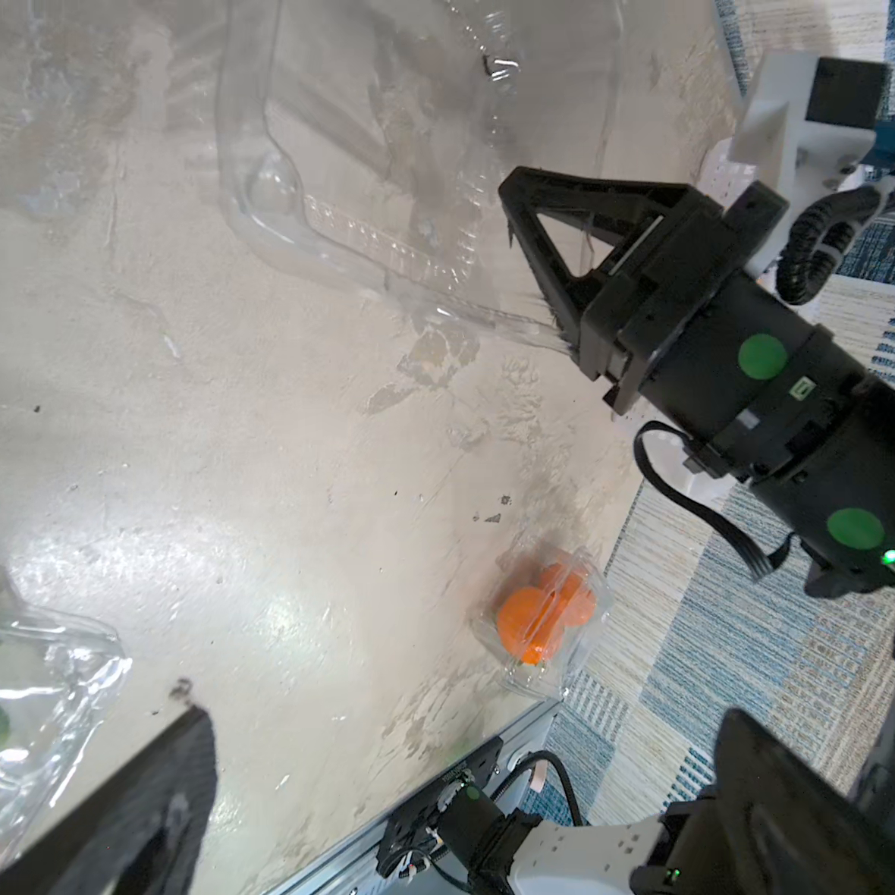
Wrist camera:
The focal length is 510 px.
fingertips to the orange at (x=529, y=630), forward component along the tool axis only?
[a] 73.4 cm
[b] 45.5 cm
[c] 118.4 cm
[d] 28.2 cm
[d]
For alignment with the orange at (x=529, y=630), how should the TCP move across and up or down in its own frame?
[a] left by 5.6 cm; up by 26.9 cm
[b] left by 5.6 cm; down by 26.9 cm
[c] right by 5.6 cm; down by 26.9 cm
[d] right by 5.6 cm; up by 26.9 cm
[c]
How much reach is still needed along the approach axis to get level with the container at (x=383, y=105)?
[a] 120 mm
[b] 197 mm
[b]
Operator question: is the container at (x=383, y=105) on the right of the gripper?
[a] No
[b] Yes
[a]
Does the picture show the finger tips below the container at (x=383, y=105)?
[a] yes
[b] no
[a]
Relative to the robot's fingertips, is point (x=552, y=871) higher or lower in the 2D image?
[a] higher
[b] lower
[b]
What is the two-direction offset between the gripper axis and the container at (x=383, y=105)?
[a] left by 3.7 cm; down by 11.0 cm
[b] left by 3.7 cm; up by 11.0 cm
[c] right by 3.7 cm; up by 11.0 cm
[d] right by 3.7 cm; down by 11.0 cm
[b]
